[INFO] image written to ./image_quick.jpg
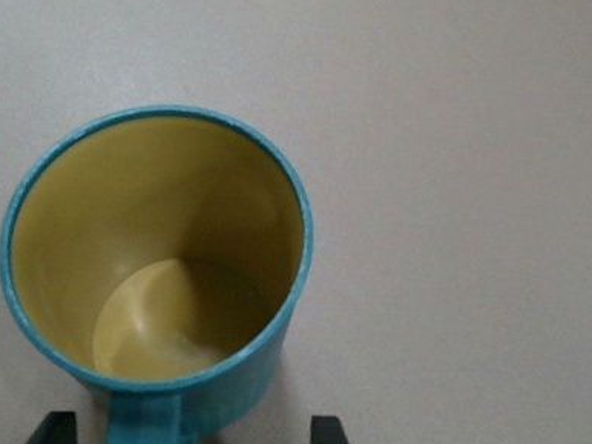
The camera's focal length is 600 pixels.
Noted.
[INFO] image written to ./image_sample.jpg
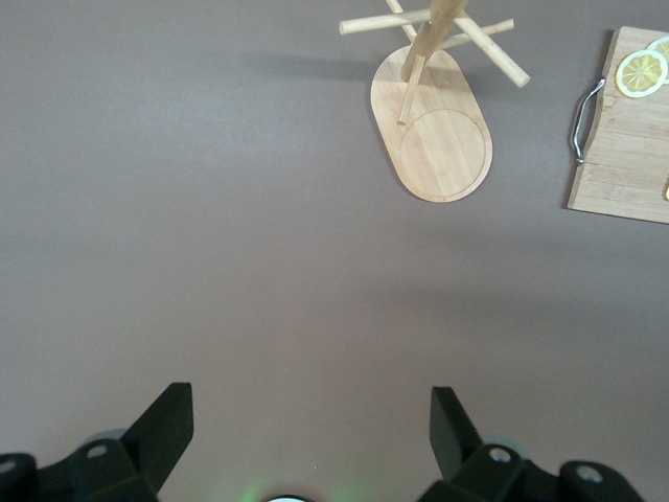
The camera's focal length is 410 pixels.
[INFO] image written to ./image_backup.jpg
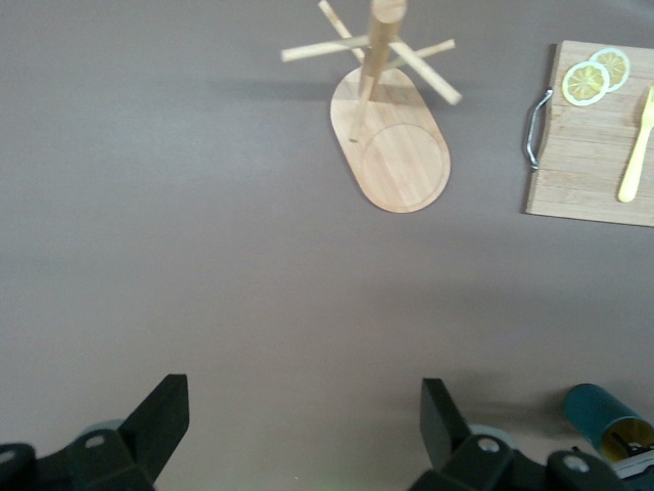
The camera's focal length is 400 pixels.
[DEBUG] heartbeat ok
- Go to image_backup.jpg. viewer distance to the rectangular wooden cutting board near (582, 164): 22.2 in
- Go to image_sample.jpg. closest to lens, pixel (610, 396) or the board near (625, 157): the board near (625, 157)
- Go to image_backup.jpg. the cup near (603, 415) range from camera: 22.2 in
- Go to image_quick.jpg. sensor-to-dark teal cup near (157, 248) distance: 9.4 in
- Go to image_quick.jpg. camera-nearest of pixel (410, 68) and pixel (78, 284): pixel (78, 284)
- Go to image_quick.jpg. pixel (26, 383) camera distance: 8.6 in
